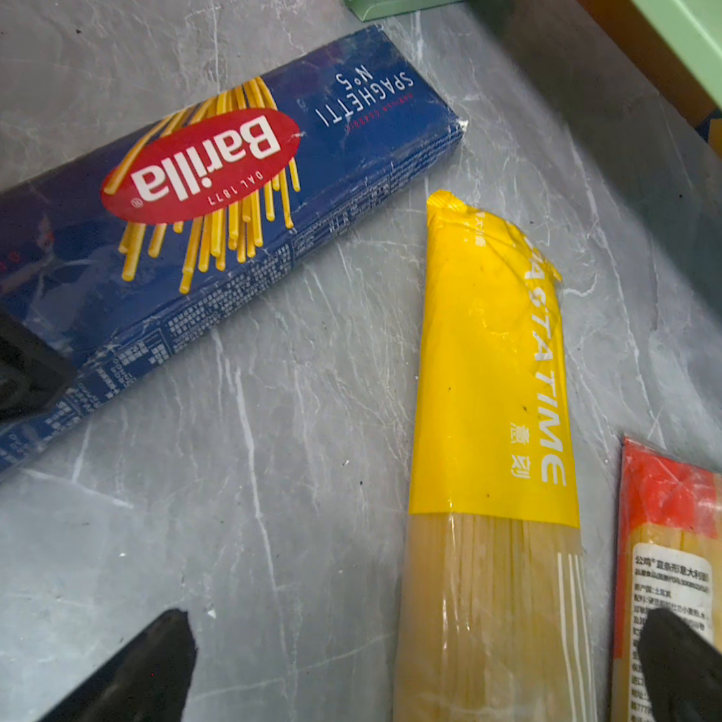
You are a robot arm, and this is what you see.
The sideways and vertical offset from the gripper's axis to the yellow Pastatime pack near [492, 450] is 3 centimeters right and 2 centimeters down.
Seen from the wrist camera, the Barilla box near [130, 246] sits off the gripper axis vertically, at 6 centimeters up.
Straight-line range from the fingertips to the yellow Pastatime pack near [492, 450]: 10 centimeters.
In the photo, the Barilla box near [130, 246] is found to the left of the gripper.
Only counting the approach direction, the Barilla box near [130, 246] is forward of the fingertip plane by 9 centimeters.
